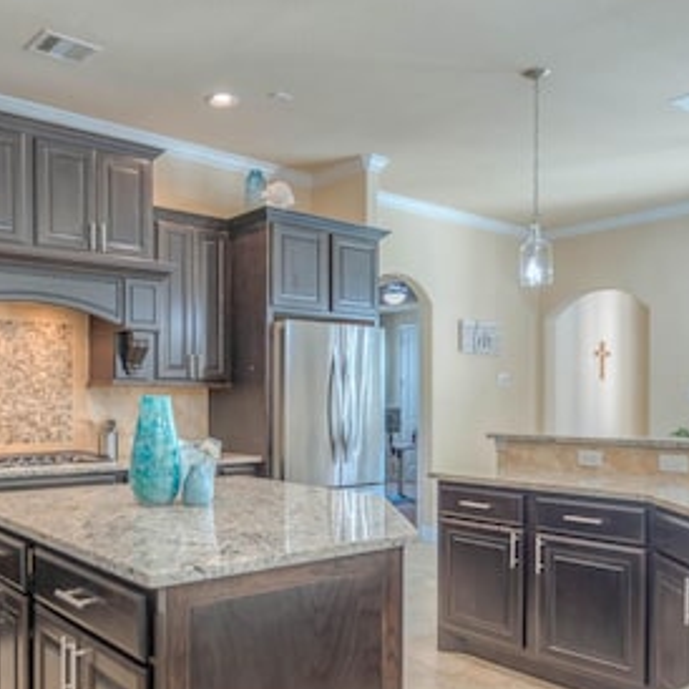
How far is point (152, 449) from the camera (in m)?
2.371
